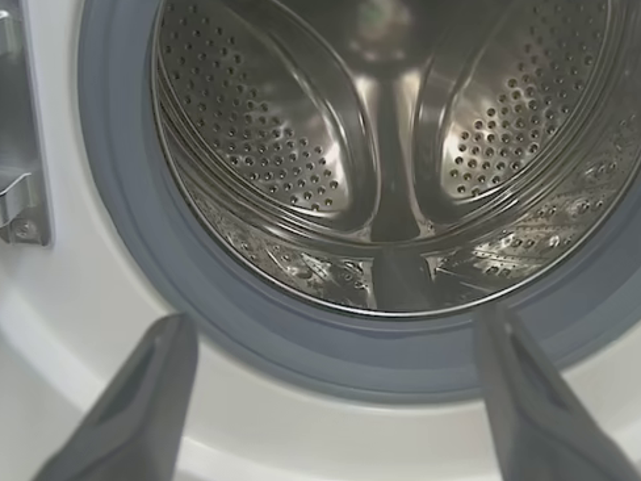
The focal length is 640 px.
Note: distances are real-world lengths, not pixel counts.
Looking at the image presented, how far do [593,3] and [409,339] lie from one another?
1.305 ft

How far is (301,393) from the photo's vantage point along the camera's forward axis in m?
0.399

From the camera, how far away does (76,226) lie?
345mm

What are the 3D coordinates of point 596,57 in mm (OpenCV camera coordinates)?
(266, -176, 612)

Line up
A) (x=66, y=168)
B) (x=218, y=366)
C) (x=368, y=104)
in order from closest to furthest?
(x=66, y=168) < (x=218, y=366) < (x=368, y=104)

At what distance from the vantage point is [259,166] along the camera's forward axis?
2.281ft

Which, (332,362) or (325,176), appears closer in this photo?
(332,362)

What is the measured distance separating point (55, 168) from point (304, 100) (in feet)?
1.210

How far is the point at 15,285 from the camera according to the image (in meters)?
0.359

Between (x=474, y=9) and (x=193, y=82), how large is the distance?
283mm

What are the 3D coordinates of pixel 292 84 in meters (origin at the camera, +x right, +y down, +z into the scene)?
(-0.027, -0.157, 0.660)

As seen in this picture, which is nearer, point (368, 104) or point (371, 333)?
point (371, 333)

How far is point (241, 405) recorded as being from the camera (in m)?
0.401

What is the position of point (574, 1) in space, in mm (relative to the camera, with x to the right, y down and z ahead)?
(240, -224, 601)

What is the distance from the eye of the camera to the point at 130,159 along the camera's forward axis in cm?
32.5

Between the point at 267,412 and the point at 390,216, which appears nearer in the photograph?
the point at 267,412

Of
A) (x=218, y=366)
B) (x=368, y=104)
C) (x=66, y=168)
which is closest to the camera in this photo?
(x=66, y=168)

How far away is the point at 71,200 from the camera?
1.111ft

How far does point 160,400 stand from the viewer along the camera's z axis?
0.286ft

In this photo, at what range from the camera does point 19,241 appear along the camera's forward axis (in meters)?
0.345

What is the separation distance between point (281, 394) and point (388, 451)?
0.268 feet

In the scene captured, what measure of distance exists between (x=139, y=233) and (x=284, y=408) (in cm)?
14.2

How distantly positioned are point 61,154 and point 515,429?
297 millimetres
